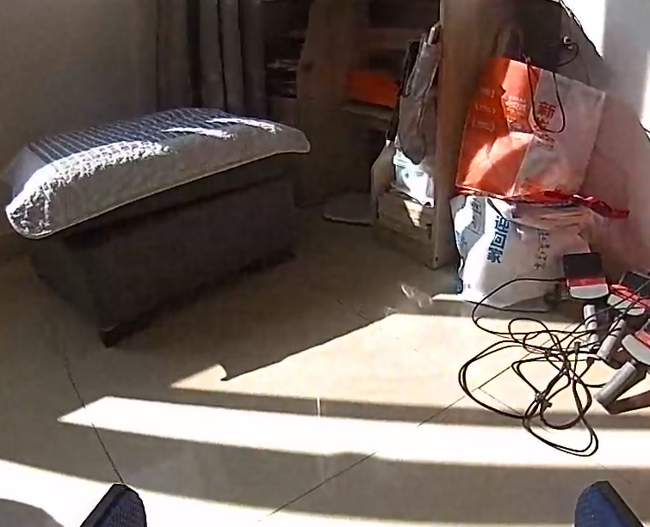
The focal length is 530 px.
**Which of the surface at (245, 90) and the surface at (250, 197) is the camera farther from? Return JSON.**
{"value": "surface at (245, 90)"}

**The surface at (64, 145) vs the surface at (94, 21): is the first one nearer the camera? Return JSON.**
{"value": true}

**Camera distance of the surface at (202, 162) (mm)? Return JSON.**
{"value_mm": 1049}

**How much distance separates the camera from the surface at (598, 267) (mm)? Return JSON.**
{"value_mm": 980}

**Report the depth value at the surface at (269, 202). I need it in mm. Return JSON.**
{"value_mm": 1235}

